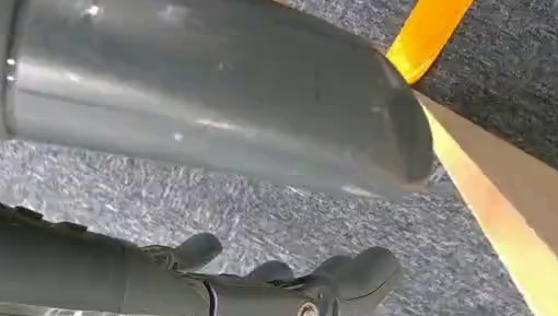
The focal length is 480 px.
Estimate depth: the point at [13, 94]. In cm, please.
11.6 cm.
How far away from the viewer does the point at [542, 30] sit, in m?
0.608 m.
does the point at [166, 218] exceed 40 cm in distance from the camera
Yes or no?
Yes.
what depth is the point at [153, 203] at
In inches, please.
30.9 in.
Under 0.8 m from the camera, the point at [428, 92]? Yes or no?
Yes.
